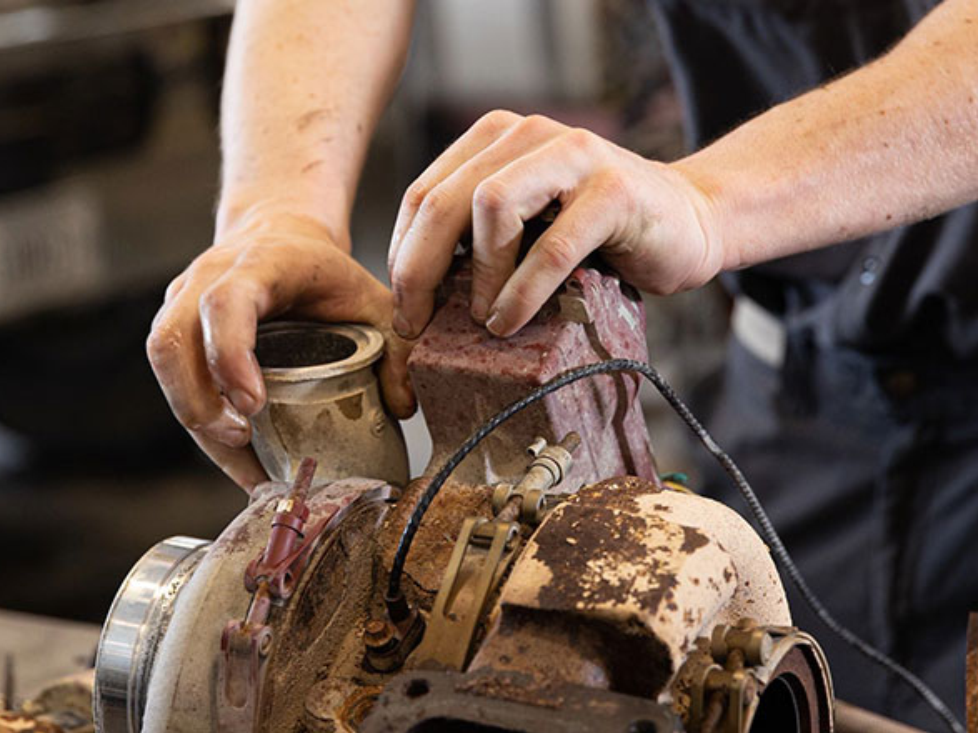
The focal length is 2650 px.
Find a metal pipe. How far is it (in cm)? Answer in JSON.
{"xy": [325, 403], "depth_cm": 118.8}
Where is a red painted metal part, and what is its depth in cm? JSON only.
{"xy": [525, 365], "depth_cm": 112.4}
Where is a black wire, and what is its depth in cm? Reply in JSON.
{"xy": [728, 470], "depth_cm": 117.6}
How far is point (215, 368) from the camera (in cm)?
118.4
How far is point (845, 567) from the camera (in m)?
1.598
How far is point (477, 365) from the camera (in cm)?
113.3
